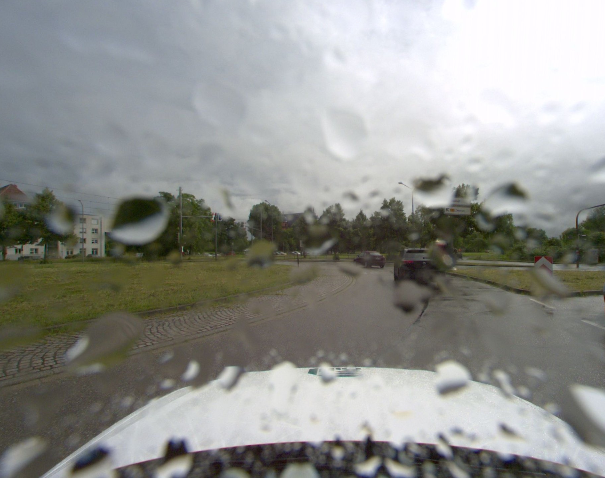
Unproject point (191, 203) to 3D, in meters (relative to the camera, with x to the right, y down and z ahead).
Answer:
(-21.97, -7.04, 67.38)

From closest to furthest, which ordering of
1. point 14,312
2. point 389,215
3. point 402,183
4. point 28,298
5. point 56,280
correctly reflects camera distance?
point 14,312 → point 28,298 → point 56,280 → point 402,183 → point 389,215

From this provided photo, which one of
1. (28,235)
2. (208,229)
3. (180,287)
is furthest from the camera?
(208,229)

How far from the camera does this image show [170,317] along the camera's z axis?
270 inches

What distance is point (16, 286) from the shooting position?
10.9 metres

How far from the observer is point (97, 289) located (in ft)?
33.4

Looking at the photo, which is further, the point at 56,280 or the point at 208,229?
the point at 208,229

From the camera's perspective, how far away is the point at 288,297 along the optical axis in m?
9.08

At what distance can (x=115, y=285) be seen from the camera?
36.9 feet

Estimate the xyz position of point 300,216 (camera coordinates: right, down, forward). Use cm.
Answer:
(-6, -444, 6536)

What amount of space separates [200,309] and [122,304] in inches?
65.4

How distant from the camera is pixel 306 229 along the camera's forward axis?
210 ft

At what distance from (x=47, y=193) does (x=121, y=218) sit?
12.5 m

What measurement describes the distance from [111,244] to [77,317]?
197ft

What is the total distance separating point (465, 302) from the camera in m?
8.55

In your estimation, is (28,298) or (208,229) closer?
(28,298)

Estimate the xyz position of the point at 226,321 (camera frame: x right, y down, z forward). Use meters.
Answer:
(-1.45, 1.60, 6.45)

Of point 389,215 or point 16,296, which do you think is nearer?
point 16,296

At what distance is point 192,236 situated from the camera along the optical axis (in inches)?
2395

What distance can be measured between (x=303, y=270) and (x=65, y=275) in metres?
10.7

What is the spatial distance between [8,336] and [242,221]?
4670 cm

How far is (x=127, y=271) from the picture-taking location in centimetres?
1661

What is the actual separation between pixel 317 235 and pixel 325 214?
40.8 ft
